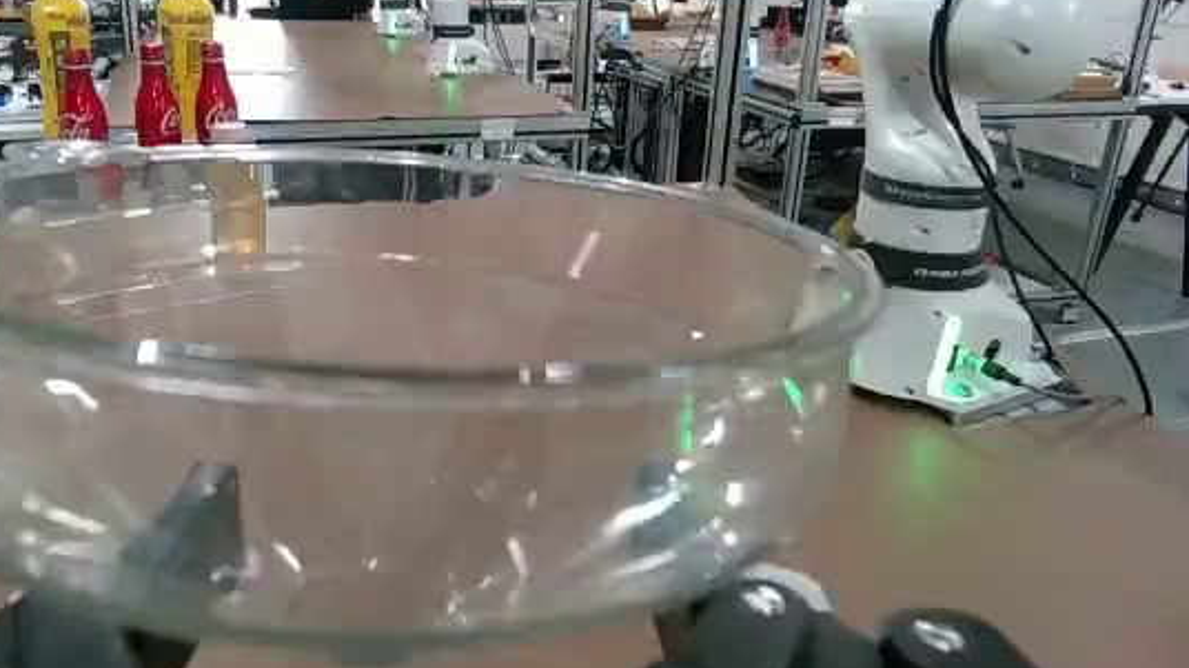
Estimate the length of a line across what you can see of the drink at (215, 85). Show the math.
True span: about 10.3 cm
Endpoints: (215, 43), (215, 125)
Apparent span = 125 - 43 = 82 px
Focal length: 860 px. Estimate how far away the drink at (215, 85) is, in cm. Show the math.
Depth = focal length * true span / apparent span = 860 * 10.3 / 82 = 108.0 cm
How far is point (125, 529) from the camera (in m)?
0.095
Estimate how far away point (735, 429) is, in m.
0.104
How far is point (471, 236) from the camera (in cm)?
23.6
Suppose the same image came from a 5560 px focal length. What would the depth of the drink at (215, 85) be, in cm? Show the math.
Depth = focal length * true span / apparent span = 5560 * 10.3 / 82 = 698.4 cm
